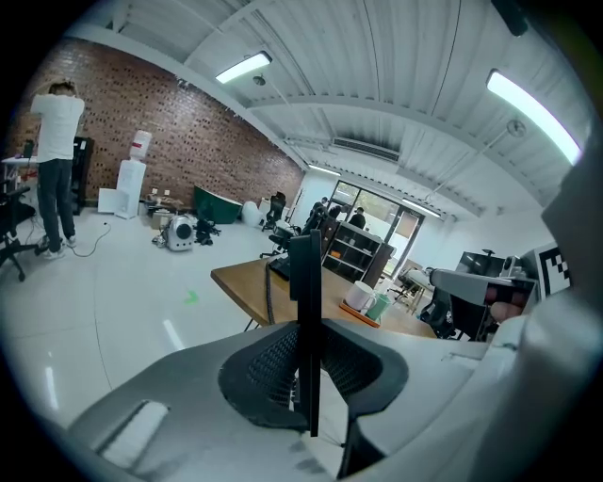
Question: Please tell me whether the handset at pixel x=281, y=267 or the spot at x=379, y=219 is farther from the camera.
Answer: the spot at x=379, y=219

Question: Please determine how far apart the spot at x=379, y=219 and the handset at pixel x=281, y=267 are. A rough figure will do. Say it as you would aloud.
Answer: four hundred sixty centimetres

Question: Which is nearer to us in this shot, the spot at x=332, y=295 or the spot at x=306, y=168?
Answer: the spot at x=332, y=295

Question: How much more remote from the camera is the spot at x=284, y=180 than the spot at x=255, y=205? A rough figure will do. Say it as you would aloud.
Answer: seventy-three centimetres

